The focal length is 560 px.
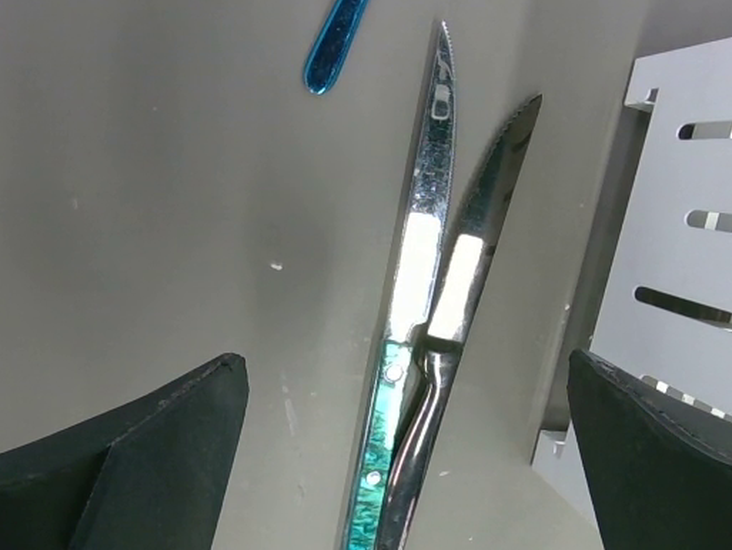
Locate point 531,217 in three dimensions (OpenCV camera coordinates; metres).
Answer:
(0.070, -0.024, 0.231)

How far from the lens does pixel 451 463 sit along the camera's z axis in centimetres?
24.5

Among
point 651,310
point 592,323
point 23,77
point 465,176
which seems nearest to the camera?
point 23,77

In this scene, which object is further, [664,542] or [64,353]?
[64,353]

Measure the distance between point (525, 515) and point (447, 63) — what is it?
0.21 meters

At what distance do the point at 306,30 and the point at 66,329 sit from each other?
0.13 meters

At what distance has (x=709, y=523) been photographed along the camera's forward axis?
0.07m

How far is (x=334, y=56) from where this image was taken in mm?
197

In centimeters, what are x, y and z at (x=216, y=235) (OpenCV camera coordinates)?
(-5.2, -1.4, 20.0)

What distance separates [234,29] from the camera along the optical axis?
189mm

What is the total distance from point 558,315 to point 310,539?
0.14 m

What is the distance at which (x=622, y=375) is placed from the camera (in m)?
0.12

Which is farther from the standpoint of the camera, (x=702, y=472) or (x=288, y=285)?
(x=288, y=285)

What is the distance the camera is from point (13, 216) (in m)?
0.18

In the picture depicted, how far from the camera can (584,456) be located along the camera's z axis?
0.430 feet

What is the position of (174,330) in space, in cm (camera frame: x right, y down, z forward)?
(-6.8, 2.0, 20.3)

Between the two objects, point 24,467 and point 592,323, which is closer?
point 24,467

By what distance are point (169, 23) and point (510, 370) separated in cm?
18.6

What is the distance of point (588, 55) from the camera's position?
223 millimetres

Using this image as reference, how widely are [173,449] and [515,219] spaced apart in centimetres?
16.8

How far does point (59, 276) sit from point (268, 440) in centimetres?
9.5

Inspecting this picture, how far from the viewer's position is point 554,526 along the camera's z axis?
0.881ft

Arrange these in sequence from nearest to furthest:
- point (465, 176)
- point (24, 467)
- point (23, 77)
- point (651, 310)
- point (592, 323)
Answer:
point (24, 467) < point (23, 77) < point (651, 310) < point (465, 176) < point (592, 323)
